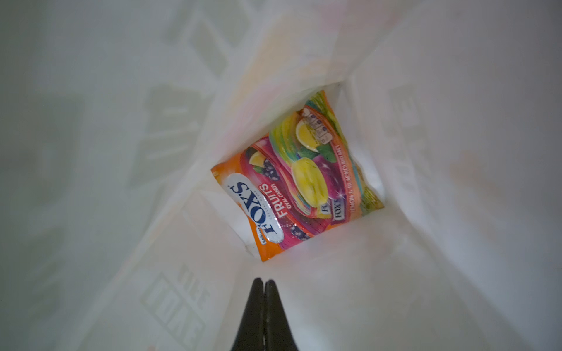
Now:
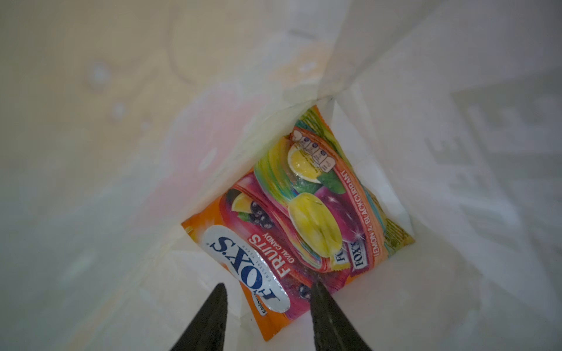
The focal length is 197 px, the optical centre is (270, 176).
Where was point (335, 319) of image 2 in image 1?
on the gripper
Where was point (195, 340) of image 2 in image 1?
on the gripper
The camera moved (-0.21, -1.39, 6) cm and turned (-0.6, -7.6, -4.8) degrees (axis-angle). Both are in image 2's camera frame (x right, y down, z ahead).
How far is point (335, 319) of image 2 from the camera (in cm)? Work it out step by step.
Same point in image 1: it moves with the camera, so can't triangulate
Estimated depth ≈ 6.6 cm
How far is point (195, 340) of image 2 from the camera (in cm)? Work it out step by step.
Same point in image 1: it moves with the camera, so can't triangulate
Estimated depth ≈ 6.0 cm
